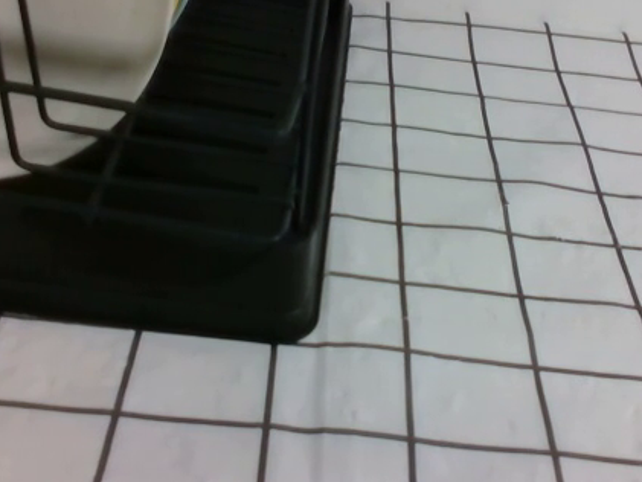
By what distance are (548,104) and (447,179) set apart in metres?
0.115

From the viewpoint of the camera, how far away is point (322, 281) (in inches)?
15.60

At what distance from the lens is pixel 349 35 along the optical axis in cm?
58.0

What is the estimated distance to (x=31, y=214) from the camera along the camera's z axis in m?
0.370

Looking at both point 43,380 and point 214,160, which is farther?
point 214,160

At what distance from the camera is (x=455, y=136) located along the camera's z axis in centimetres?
50.4

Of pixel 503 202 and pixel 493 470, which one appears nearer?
pixel 493 470

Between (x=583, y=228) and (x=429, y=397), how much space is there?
14.7cm

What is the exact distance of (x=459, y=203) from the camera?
45.5 cm

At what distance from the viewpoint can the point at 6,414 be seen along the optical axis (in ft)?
1.077

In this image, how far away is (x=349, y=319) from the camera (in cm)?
38.2

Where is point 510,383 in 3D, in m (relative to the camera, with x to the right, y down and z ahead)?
(0.076, 0.057, 0.366)

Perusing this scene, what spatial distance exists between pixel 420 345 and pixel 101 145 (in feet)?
0.525

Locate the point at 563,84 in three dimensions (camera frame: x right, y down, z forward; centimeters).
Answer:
(14.9, -9.6, 56.7)

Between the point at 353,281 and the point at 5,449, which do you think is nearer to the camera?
the point at 5,449

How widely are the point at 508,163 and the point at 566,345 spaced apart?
0.134 metres

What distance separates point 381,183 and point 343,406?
0.147 m

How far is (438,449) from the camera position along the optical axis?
0.336 meters

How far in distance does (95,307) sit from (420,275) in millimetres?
141

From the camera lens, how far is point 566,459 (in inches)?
13.38

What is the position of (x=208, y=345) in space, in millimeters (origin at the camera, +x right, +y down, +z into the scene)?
(-44, 41, 362)
